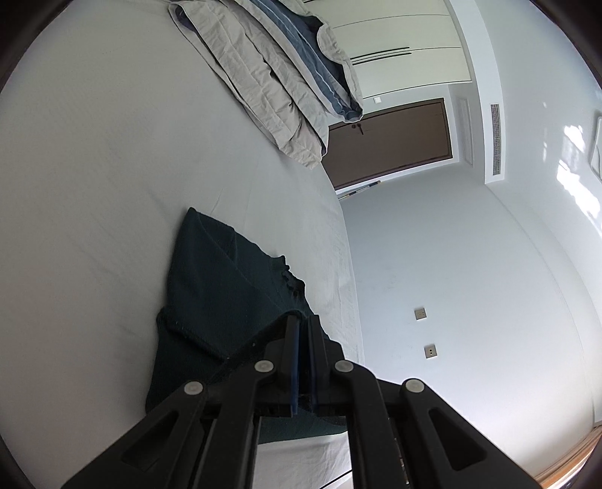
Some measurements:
Query: Tell me if the surface at (299, 205) is farther away than the dark green garment at (222, 286). Yes or no?
Result: yes
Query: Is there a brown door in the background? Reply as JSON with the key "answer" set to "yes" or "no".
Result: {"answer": "yes"}
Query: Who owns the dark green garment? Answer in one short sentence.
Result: The photo can't tell me who owns it.
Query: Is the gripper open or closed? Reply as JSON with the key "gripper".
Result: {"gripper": "closed"}
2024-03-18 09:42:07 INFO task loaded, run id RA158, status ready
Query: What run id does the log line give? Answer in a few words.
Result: RA158
